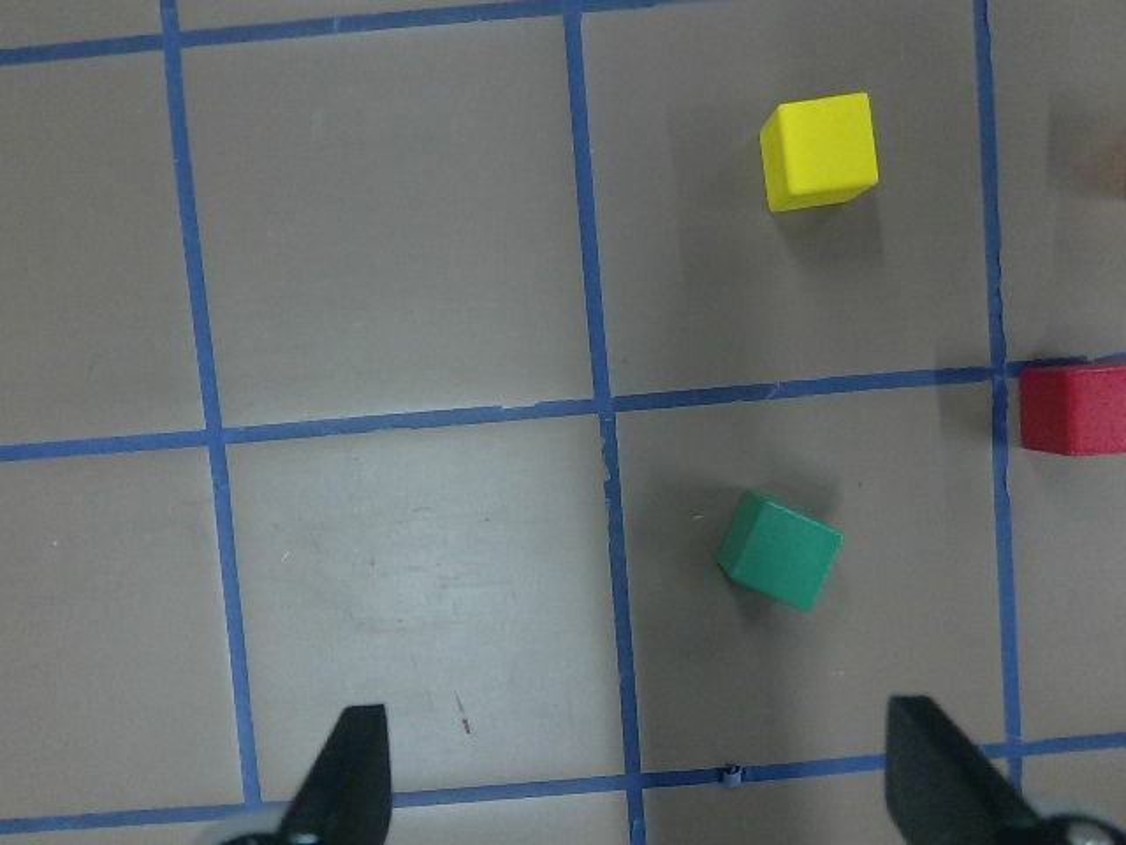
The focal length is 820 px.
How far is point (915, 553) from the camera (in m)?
0.503
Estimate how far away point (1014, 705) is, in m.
0.509
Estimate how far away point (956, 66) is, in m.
0.486
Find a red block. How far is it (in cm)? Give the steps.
Pixel: (1074, 405)
Edges: (1073, 367), (1073, 455)
Size in pixels = 455 - 367 = 88 px
Real size ~ 4.9 cm
Depth = focal length * real size / size in pixels = 820 * 4.9 / 88 = 45.7 cm
